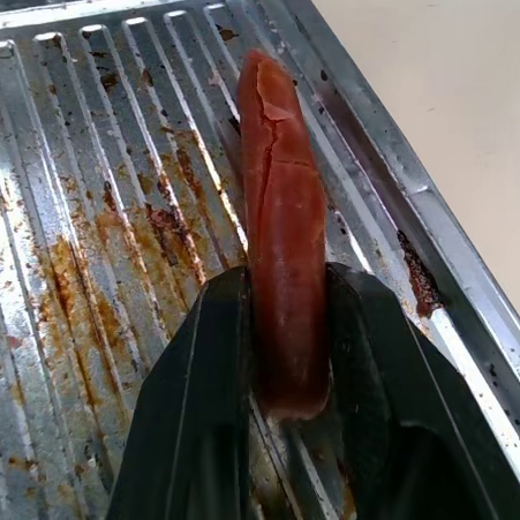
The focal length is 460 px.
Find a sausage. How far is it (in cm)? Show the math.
Location: (284, 188)
Opposite edges: (247, 236), (323, 231)
Apparent size = √((323 - 247)² + (236 - 231)²) = 76 px
Actual size ≈ 1.6 cm
Distance = focal length × actual size / apparent size = 460 × 1.6 / 76 = 9.7 cm
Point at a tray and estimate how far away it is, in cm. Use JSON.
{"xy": [73, 209], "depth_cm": 11.7}
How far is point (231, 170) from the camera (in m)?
0.125
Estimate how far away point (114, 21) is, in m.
0.140
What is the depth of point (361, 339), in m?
0.071
